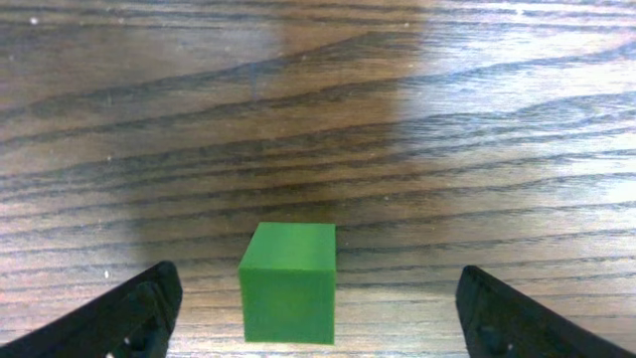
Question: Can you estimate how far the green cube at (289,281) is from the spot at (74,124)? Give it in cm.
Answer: 8.4cm

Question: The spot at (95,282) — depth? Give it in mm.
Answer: 120mm

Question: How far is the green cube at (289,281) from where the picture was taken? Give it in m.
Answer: 0.086m

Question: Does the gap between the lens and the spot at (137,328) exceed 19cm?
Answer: no

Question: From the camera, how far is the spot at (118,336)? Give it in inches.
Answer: 2.7in

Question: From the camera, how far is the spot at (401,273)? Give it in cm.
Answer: 11.4cm

